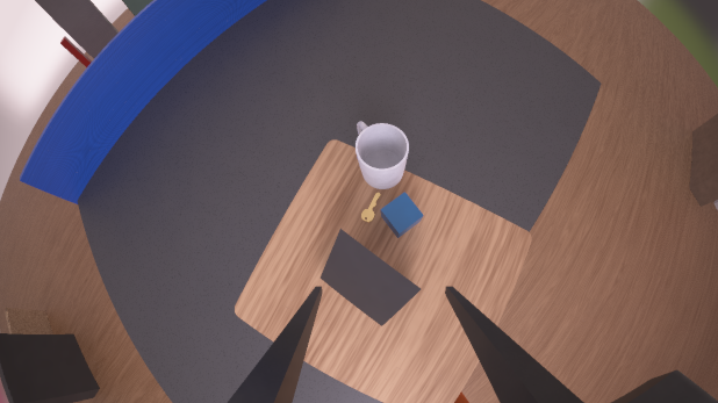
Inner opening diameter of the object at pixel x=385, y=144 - 3 inches
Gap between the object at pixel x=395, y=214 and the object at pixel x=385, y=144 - 1 inch
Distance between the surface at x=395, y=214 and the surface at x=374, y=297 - 5 inches
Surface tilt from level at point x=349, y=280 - 52 deg
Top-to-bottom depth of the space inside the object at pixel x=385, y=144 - 3 inches
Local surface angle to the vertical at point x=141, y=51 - 0 deg
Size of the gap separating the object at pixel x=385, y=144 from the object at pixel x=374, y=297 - 4 inches
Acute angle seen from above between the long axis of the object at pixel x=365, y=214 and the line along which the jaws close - 64 deg
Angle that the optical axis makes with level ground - 73 deg
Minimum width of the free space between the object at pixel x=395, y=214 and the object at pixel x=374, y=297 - 2 inches
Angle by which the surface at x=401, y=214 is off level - 0 deg
